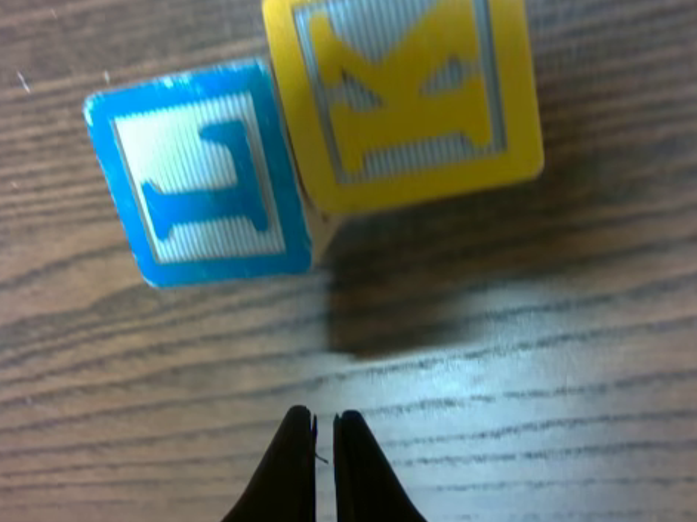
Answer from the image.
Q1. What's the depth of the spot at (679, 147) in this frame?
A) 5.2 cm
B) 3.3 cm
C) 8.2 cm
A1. C

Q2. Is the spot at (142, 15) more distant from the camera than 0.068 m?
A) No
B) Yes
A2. B

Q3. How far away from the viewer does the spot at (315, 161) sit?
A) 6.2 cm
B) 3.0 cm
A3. A

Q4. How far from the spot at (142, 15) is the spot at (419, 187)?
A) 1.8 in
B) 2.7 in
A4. B

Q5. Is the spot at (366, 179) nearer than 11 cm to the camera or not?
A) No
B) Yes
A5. B

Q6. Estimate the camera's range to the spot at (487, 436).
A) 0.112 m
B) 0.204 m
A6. A

